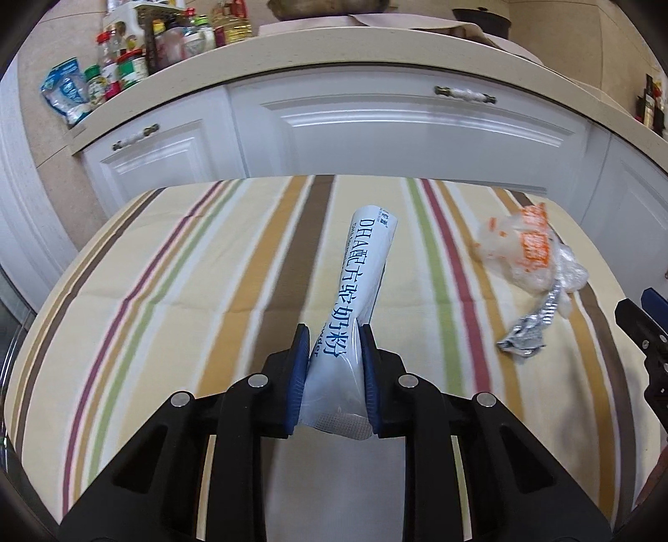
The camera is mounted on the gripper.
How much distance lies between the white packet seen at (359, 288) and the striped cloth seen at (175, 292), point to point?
about 18.5 cm
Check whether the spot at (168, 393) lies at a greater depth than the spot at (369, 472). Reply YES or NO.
YES
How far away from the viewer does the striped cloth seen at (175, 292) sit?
about 21.0 cm
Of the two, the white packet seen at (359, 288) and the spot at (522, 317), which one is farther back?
the spot at (522, 317)
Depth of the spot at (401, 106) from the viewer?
about 36.5 cm
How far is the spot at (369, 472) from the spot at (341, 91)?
about 46.4 cm
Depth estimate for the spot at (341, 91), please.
about 34.4 cm
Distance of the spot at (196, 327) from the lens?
about 18.2 cm
